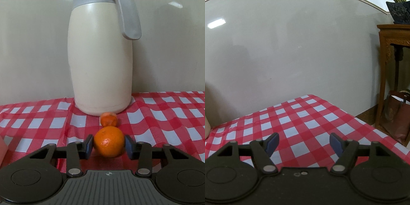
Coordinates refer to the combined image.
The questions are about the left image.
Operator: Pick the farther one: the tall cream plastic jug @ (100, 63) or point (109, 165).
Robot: The tall cream plastic jug @ (100, 63).
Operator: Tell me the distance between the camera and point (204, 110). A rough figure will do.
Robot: 219 millimetres.
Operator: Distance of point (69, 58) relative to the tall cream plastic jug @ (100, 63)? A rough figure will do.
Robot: 66 millimetres.
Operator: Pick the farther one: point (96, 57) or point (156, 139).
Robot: Point (96, 57).
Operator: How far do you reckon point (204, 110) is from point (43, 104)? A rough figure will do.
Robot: 429 millimetres.
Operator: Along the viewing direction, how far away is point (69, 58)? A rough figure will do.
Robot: 206 millimetres.
